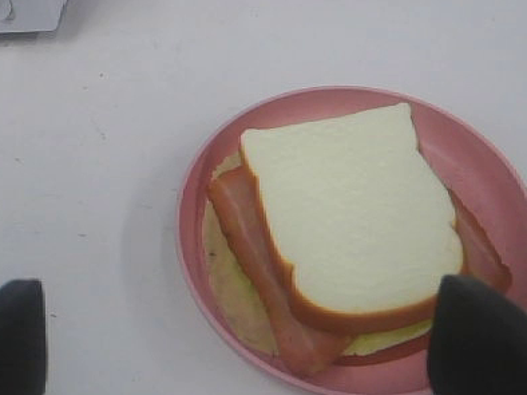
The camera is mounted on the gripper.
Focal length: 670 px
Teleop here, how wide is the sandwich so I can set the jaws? Roughly 0.141 m.
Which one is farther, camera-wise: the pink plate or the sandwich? The pink plate.
